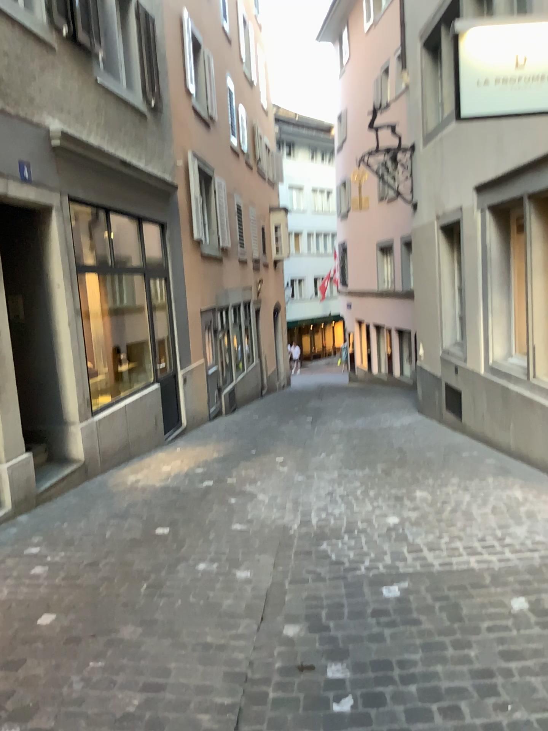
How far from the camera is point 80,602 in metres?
3.01

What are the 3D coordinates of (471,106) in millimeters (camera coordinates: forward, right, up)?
(3918, 1285, 1632)

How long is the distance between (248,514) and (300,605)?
1510 millimetres

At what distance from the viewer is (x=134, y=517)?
4.36 meters

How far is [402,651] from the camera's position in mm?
2418

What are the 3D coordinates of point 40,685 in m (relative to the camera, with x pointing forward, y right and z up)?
(2.30, -0.88, -1.25)

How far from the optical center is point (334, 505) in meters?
4.47

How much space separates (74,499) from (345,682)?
3.27m

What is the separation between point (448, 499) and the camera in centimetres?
437

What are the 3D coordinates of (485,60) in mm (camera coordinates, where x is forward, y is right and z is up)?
(3762, 1323, 1851)

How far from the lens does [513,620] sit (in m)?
2.59

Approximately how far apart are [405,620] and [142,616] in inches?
47.6

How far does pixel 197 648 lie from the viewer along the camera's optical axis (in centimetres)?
254

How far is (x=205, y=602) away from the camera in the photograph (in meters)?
2.96

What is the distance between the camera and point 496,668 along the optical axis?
2246 millimetres
